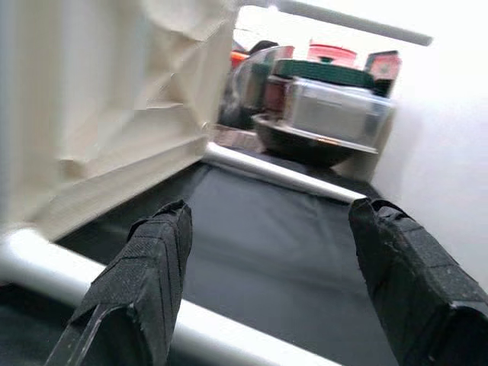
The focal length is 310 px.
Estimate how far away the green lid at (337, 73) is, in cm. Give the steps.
Physical size ~ 30.5 cm
Endpoints: (274, 65), (373, 79)
Apparent size = sqrt((373 - 274)**2 + (79 - 65)**2) = 100 px
Depth = focal length * physical size / apparent size = 310 * 30.5 / 100 = 94.5 cm
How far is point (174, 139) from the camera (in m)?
0.55
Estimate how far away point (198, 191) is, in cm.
57.3
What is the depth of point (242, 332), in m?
0.25
